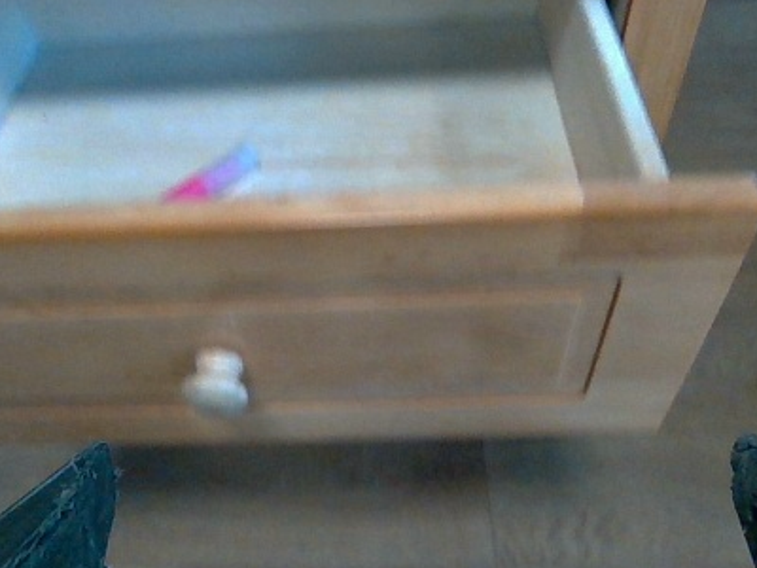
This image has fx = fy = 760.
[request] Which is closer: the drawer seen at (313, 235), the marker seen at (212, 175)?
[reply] the drawer
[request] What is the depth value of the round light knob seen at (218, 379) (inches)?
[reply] approx. 12.0in
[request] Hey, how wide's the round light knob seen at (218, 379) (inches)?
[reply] approx. 0.9in
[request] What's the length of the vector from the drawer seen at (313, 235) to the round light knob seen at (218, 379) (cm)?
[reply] approx. 8.5cm
